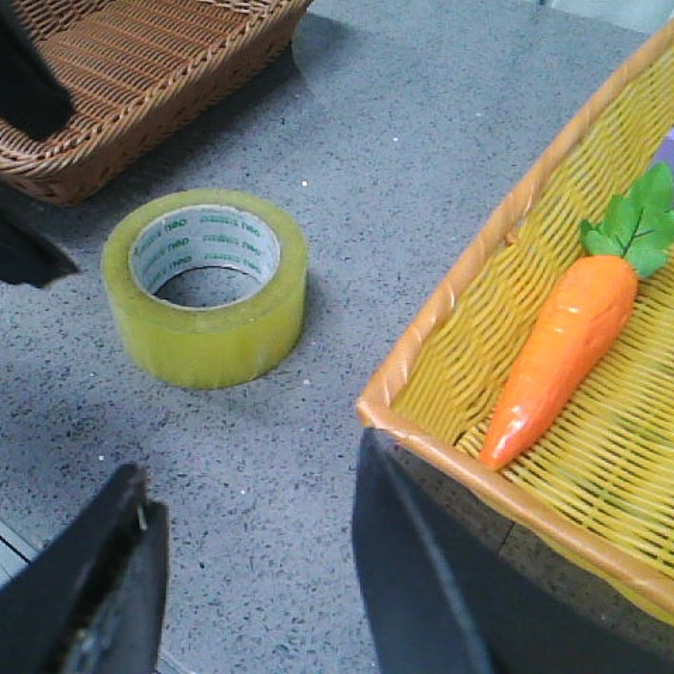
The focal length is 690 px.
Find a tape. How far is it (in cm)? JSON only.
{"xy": [215, 346], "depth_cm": 34.5}
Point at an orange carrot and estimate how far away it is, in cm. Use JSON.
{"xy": [588, 307], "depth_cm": 34.5}
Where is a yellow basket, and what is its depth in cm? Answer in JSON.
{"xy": [604, 487], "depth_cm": 32.0}
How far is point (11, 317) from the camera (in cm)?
41.0
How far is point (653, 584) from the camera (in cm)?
23.2
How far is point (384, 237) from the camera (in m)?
0.447
